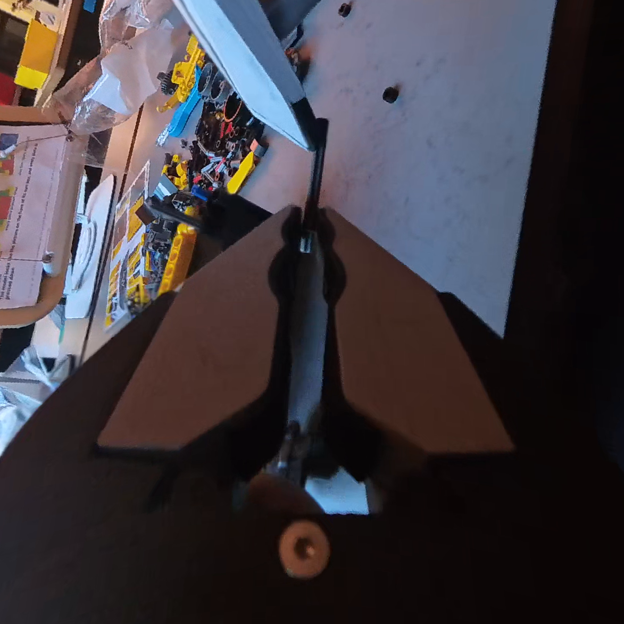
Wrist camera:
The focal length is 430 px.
Let me know how far beyond the spot at pixel x=26, y=462 the spot at pixel x=582, y=241 sits along the viewing direction. Round it. Tell me briefly.
Just about 4 in.
Let me know how far beyond the spot at pixel x=413, y=294 the spot at pixel x=419, y=1 sits along the viewing direction. Round it. Tell me briefly.
Just about 4 in.
Where along the depth axis is the spot at pixel x=416, y=430, counting from the camera? Round it. Tell me briefly.
Its depth is about 3 in.
What's the distance from my viewpoint to the spot at pixel x=143, y=412? Round it. Tell me briefly.
It's roughly 3 in from the lens.
Give me the depth of the spot at pixel x=120, y=389. Round it. Tell me briefly.
About 3 in.
